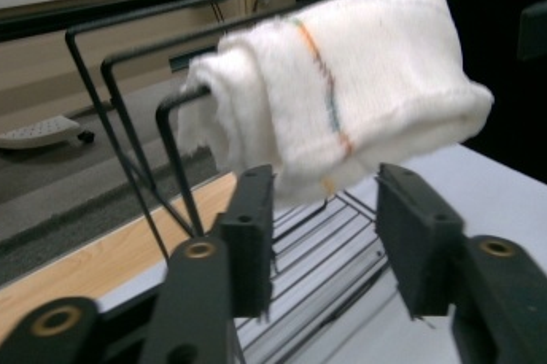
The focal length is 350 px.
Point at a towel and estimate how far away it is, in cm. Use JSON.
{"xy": [347, 94], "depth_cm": 13.5}
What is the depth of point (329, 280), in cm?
35.5
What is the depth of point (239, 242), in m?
0.076
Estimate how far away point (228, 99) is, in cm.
12.6
